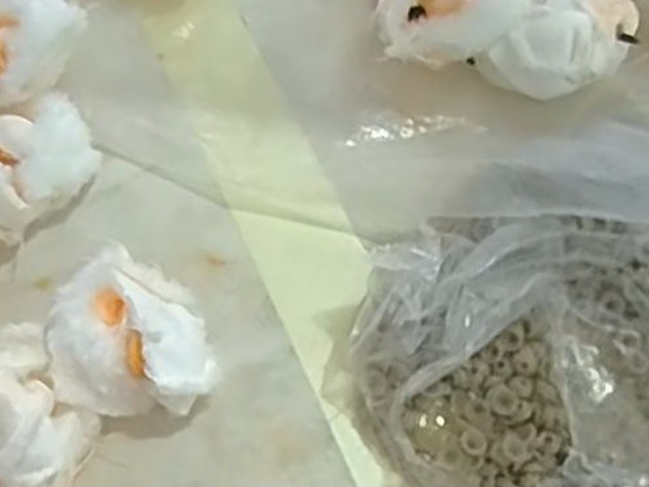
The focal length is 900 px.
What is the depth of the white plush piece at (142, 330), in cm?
31.8
